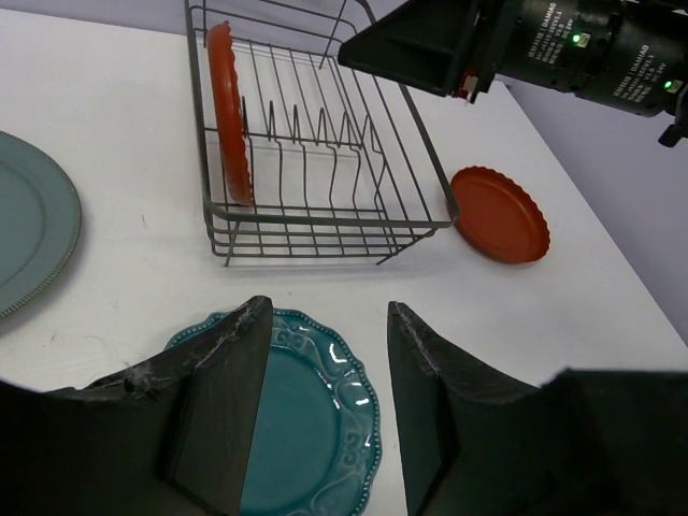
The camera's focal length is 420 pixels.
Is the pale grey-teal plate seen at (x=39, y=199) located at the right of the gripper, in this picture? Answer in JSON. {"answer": false}
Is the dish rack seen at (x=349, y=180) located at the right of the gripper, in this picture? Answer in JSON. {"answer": true}
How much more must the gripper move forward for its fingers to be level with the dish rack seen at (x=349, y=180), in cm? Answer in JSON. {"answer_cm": 34.9}
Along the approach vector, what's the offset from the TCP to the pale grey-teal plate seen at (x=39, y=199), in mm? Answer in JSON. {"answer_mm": 197}
